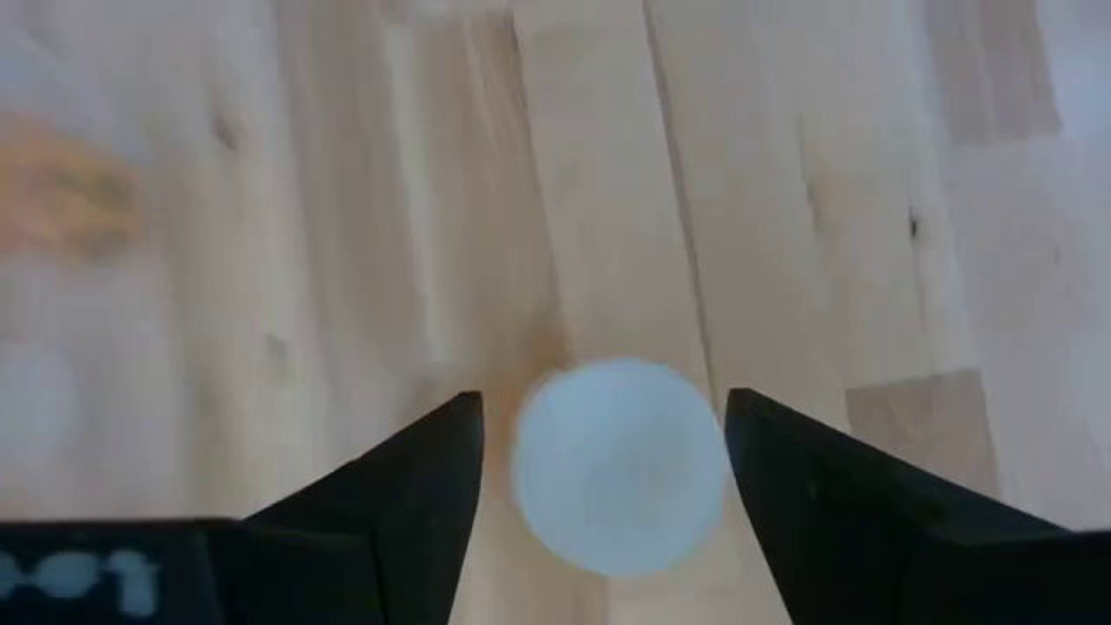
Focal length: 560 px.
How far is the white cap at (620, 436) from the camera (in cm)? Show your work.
Real span ≈ 4.6 cm
Endpoints: (620, 358), (620, 575)
Apparent span = 575 - 358 = 217 px
Depth = focal length · real span / apparent span = 560 · 4.6 / 217 = 11.9 cm
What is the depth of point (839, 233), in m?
0.186
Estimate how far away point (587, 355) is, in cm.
18.4
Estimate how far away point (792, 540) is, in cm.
8.3
